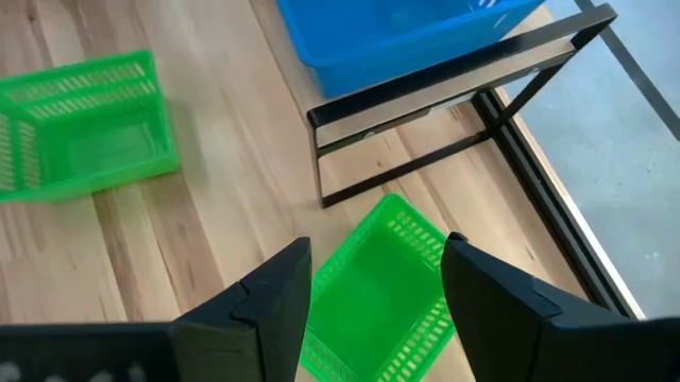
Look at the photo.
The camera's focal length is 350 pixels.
1. If the green basket at (88, 141) were knocked straight sideways toward the closer of the photo's left and right edges, which edge would it head for, right or left?
A: left
B: right
A
2. For someone looking through this camera's viewfinder, is the green basket at (88, 141) on their left or right?
A: right
B: left
B
